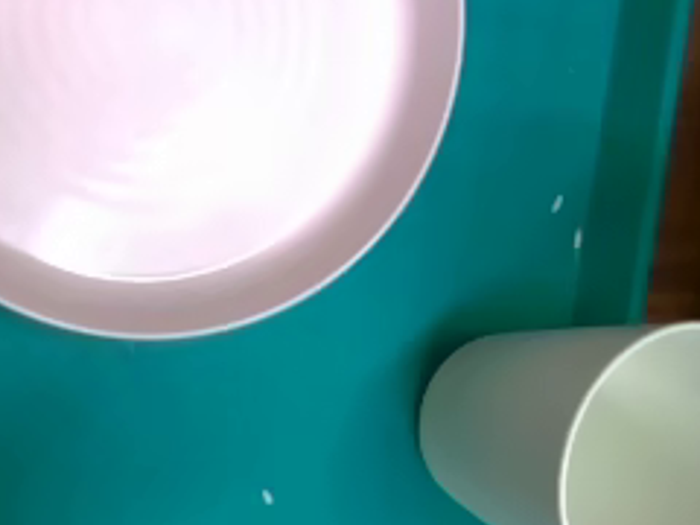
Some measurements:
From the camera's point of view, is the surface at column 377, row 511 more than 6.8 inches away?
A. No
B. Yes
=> B
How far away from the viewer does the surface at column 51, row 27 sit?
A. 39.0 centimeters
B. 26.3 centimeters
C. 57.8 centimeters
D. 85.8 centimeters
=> B
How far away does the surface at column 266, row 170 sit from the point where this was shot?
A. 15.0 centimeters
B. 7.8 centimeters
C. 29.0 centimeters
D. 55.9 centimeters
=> C
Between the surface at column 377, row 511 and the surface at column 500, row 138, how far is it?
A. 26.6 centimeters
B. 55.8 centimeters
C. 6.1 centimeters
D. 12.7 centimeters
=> D
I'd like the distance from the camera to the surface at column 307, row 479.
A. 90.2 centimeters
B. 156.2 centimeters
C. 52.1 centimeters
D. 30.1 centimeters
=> D
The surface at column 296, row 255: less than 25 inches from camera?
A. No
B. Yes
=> B
